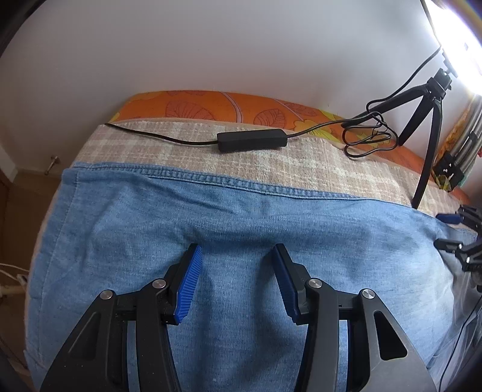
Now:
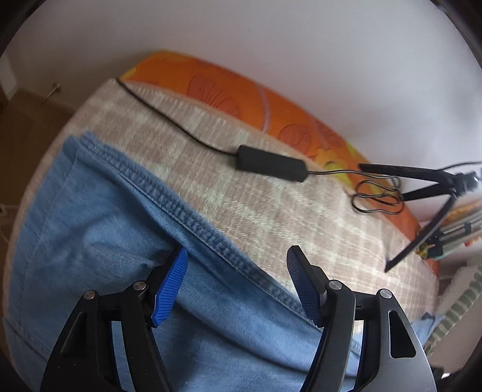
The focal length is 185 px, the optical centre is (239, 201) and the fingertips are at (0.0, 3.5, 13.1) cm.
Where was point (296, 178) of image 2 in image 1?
[279, 144]
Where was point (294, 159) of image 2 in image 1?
[271, 130]
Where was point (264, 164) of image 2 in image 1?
[243, 138]
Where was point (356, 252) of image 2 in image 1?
[372, 195]
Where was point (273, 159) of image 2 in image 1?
[250, 134]
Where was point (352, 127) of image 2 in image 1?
[319, 94]
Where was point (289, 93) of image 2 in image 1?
[254, 89]
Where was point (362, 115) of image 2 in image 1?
[320, 78]
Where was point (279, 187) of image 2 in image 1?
[264, 156]
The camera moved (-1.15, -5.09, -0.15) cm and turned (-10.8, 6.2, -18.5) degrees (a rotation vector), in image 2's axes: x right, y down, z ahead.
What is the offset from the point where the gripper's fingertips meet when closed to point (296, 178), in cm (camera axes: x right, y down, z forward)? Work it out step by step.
In image 1: (279, 144)
Lens distortion: small
Without the rotation = (279, 144) rotated by (10.8, -6.2, 18.5) degrees = (283, 119)
Disparity in y = 119 - 178 = -59 px
Pixels from centre = 119 - 201 = -82 px
Depth = (focal length * move down - pixels from centre * move ahead) / disparity = (185 * (-5.09) - (-82) * (-0.15)) / (-59) = (-941.65 - 12.3) / (-59) = -953.95 / (-59) = 16.2 cm
Right of the camera ≈ 5.2 cm
Down from the camera ≈ -2.1 cm
From the fingertips = (right, down, depth) - fingertips = (5.2, -2.1, 16.2) - (0.0, 3.5, 13.1) = (5.2, -5.6, 3.1) cm
Between the fingers? no
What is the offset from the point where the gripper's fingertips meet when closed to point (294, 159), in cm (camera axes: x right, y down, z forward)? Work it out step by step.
In image 1: (271, 130)
Lens distortion: small
Without the rotation = (271, 130) rotated by (10.8, -6.2, 18.5) degrees = (281, 101)
Disparity in y = 101 - 159 = -58 px
Pixels from centre = 101 - 201 = -100 px
Depth = (focal length * move down - pixels from centre * move ahead) / disparity = (185 * (-5.09) - (-100) * (-0.15)) / (-58) = (-941.65 - 15) / (-58) = -956.65 / (-58) = 16.5 cm
Right of the camera ≈ 5.2 cm
Down from the camera ≈ -3.9 cm
From the fingertips = (right, down, depth) - fingertips = (5.2, -3.9, 16.5) - (0.0, 3.5, 13.1) = (5.2, -7.4, 3.4) cm
Between the fingers? no
